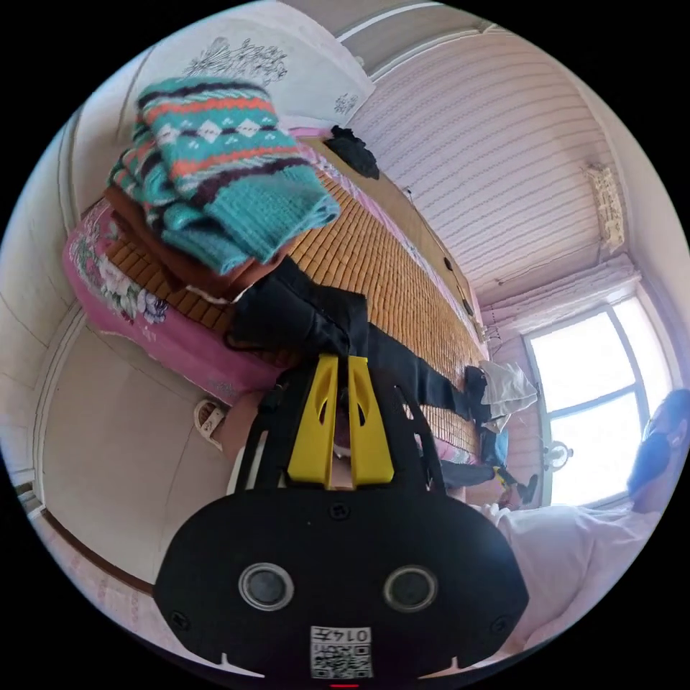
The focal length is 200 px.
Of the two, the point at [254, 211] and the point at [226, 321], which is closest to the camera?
The point at [254, 211]

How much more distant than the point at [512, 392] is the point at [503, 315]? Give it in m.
1.53 meters

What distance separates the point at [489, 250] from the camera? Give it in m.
2.16 meters

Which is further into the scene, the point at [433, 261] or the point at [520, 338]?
The point at [520, 338]

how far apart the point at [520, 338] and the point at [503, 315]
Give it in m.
0.45 meters

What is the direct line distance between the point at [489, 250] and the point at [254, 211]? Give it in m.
3.10 meters

